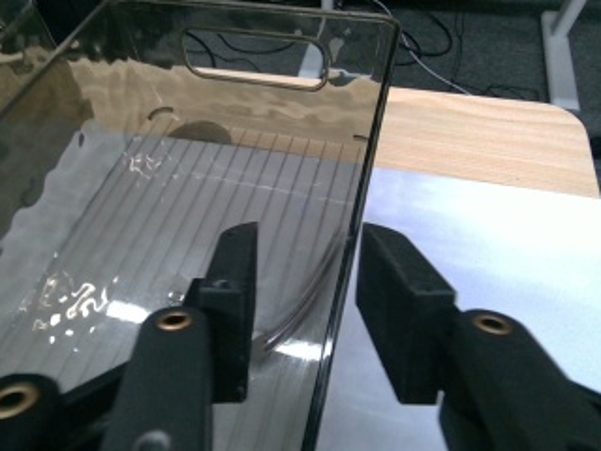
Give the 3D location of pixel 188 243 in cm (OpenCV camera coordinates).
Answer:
(-5.9, 0.9, 21.1)

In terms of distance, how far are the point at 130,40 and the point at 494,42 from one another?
155.9 cm

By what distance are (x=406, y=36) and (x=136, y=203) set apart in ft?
4.95

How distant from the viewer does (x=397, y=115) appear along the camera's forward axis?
0.918 feet

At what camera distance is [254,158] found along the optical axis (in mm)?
242

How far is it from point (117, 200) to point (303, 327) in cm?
12.9

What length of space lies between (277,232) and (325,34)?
10.0 centimetres

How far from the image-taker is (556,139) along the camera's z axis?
10.78 inches

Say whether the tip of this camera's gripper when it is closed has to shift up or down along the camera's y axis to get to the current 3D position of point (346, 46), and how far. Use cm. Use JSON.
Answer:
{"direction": "up", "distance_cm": 9.4}

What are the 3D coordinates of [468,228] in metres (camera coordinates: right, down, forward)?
(0.085, 0.001, 0.215)

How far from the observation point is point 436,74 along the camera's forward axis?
4.548 ft

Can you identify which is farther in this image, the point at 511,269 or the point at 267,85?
the point at 267,85

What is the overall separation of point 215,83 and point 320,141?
0.07 m

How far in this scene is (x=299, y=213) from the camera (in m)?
0.22

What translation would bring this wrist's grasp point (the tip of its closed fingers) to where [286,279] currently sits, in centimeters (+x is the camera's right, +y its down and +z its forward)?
(-0.7, 2.0, 8.7)

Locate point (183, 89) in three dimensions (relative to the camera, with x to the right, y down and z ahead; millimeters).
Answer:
(-74, -85, 250)

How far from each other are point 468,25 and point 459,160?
1526 millimetres

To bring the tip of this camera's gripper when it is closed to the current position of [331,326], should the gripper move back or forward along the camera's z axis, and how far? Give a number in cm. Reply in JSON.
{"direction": "back", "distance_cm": 2.3}

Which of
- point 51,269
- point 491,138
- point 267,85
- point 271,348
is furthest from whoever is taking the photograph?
point 491,138

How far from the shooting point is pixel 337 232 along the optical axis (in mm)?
214

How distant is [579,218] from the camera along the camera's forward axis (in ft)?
0.72

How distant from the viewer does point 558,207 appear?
0.728ft

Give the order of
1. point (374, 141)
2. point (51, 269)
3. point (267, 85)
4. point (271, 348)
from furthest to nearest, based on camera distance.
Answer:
point (267, 85) → point (51, 269) → point (271, 348) → point (374, 141)

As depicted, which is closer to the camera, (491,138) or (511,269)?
(511,269)

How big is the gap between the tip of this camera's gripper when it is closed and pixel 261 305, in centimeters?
8.7

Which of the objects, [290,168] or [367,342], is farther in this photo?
[290,168]

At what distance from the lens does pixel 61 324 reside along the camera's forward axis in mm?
187
